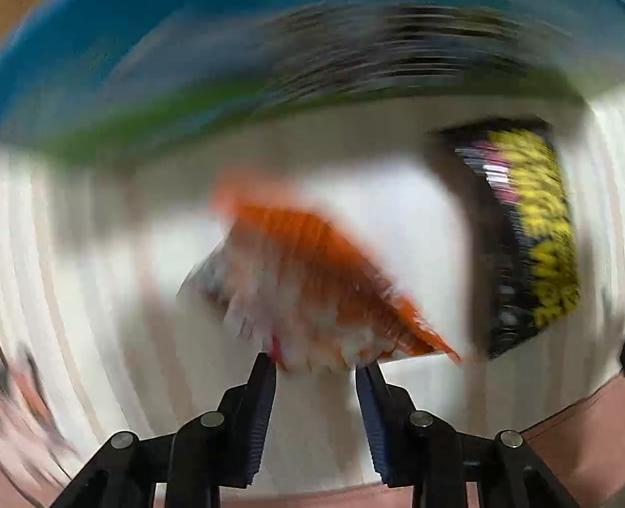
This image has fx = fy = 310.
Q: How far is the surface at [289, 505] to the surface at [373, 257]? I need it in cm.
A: 15.4
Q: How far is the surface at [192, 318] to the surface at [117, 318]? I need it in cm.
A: 4.7
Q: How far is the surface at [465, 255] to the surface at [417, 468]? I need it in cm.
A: 10.2
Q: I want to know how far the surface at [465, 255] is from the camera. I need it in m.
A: 0.133
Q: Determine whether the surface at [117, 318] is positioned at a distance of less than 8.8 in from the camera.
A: yes
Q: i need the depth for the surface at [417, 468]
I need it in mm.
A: 58
